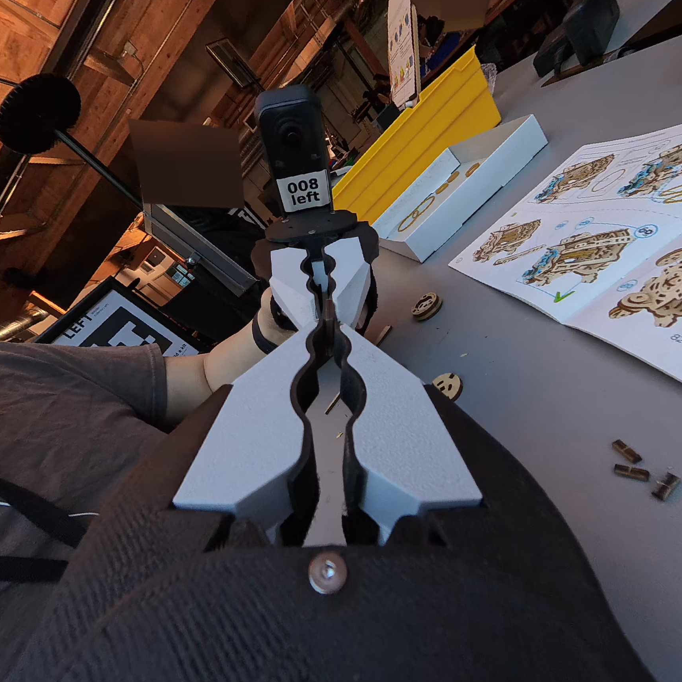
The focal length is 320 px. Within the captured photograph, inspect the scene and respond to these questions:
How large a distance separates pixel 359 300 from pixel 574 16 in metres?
0.451

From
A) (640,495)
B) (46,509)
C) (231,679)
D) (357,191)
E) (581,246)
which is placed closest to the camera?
(231,679)

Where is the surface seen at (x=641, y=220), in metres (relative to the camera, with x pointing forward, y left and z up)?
(0.175, -0.159, 0.063)

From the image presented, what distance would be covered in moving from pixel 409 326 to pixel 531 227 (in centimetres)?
11.9

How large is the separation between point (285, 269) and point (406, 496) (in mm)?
162

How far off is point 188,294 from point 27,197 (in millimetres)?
5005

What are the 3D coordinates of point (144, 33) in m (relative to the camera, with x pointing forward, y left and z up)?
(3.866, 2.352, 3.656)

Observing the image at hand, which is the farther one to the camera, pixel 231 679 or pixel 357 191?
pixel 357 191

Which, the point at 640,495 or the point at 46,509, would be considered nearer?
the point at 640,495

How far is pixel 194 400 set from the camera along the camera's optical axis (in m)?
0.401

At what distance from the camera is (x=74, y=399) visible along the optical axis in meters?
0.323

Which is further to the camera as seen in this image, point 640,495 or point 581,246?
point 581,246

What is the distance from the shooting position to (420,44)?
12.572 feet

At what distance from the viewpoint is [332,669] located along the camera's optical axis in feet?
0.130

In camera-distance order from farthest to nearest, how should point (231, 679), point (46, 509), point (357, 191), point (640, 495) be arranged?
1. point (357, 191)
2. point (46, 509)
3. point (640, 495)
4. point (231, 679)

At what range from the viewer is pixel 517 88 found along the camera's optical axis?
1.805ft

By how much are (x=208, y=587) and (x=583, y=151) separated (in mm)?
368

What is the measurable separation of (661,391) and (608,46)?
482 mm

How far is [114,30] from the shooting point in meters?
3.632

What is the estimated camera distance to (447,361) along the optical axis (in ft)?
0.723

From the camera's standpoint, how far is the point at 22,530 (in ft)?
0.752

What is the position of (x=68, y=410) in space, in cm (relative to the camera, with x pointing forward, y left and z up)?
(31.1, 27.3, -7.0)

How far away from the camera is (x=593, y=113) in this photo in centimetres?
30.8
